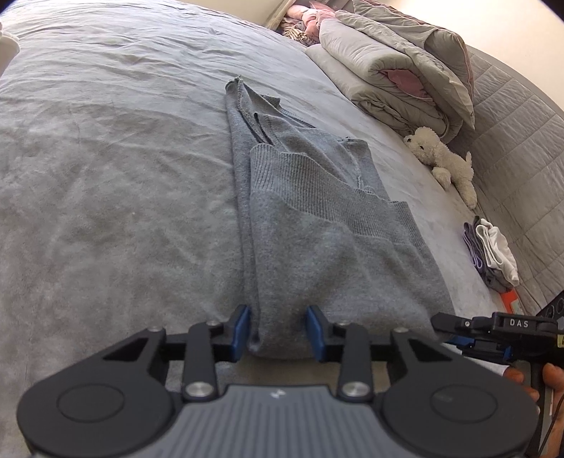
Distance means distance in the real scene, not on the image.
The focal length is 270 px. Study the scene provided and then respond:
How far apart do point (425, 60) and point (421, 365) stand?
88.8 cm

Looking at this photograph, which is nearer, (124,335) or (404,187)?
(124,335)

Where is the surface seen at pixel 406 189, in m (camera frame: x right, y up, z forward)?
(0.253, 0.083, 0.499)

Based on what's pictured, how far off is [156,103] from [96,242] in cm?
19.2

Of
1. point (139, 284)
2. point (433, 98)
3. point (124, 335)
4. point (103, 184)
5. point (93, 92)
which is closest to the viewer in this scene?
point (124, 335)

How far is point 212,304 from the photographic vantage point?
0.499ft

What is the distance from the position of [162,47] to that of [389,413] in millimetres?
563

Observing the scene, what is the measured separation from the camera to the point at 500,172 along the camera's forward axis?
0.736m

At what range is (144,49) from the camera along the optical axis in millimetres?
336

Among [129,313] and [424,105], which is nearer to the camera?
[129,313]

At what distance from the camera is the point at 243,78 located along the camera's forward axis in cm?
43.4

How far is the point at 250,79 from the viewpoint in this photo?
44.3cm

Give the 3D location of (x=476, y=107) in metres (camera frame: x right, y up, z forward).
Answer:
(0.859, 0.556, 0.859)

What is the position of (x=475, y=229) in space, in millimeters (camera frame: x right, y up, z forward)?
(452, 9, 503)

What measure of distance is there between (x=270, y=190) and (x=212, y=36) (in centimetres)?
62.9

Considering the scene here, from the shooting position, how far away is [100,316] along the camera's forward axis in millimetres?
111

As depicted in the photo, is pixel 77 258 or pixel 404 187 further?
pixel 404 187

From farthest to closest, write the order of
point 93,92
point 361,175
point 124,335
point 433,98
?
point 433,98 > point 361,175 > point 93,92 > point 124,335

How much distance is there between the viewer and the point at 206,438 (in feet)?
0.131

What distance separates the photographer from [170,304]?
5.44 inches

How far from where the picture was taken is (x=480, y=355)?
219 millimetres

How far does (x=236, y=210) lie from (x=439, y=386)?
187mm

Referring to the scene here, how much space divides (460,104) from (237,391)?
102.0 centimetres
